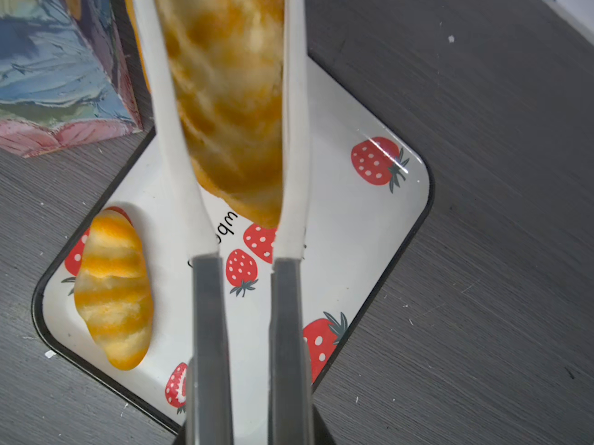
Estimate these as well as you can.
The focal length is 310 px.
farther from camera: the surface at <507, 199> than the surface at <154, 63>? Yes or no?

yes

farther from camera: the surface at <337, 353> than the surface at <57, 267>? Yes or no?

yes

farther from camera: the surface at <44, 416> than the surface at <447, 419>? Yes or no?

no

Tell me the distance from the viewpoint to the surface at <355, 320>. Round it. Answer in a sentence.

In camera coordinates, the surface at <355, 320> has a depth of 33 cm.

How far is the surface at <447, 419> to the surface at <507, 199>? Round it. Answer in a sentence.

The distance separating the surface at <447, 419> and the surface at <507, 199> is roughly 24 cm.

